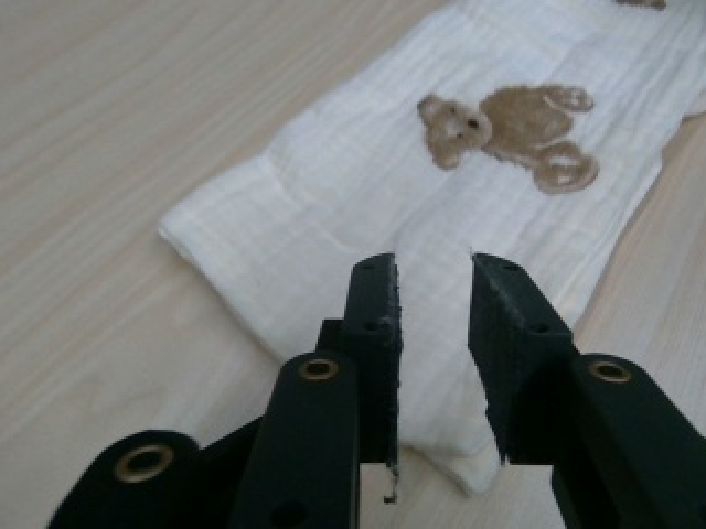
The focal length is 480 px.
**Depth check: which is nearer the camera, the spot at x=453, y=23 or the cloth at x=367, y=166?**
The cloth at x=367, y=166

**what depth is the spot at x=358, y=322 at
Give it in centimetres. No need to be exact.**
8 centimetres

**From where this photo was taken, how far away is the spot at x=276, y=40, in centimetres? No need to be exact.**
25 centimetres

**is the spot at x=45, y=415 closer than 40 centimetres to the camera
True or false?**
True

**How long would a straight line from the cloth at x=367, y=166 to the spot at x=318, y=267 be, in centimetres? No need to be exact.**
5 centimetres

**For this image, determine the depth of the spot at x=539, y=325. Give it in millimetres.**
77 millimetres

